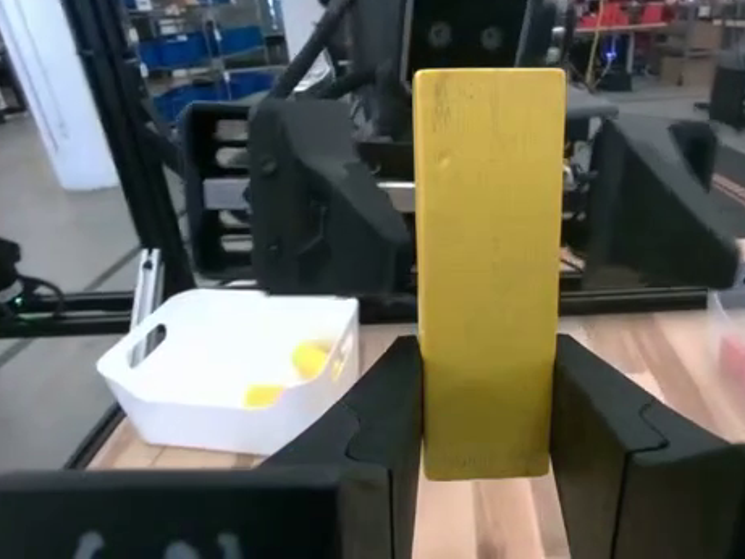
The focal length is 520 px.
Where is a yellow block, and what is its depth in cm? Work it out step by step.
Position in the image: (488, 112)
Edge pixels: (489, 70), (489, 477)
Span in the image = 477 - 70 = 407 px
True span ≈ 7.1 cm
Distance from the camera = focal length × true span / span in the image = 520 × 7.1 / 407 = 9.1 cm
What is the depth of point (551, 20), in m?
0.184
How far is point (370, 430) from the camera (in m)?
0.066
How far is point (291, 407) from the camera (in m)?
0.394
